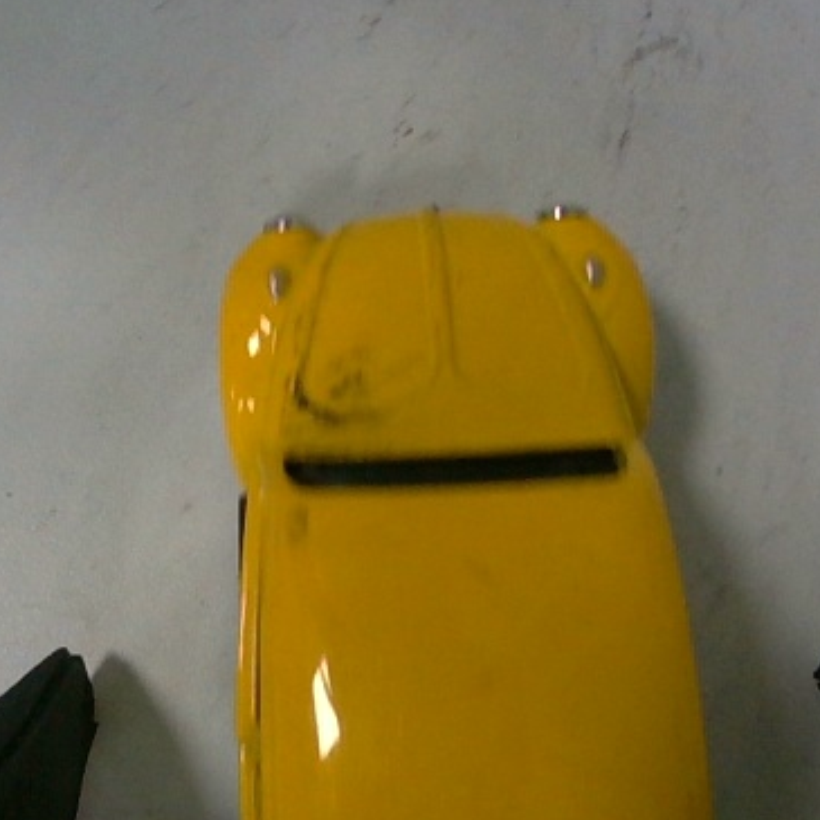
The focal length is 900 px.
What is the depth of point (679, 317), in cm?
12.0
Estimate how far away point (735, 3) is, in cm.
13.6
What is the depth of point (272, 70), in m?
0.127
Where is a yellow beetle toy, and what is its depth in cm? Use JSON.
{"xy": [463, 654], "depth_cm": 7.7}
